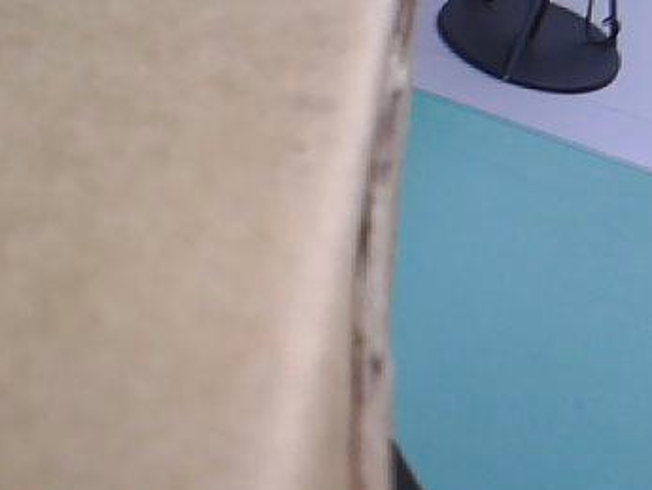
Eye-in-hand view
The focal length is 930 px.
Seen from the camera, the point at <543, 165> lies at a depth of 55.9 centimeters.
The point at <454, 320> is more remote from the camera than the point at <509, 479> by 6.2 centimeters.
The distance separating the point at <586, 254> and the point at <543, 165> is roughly 7.7 centimeters.
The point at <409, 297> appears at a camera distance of 45.0 centimeters.
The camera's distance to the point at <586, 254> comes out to 50.3 centimeters.
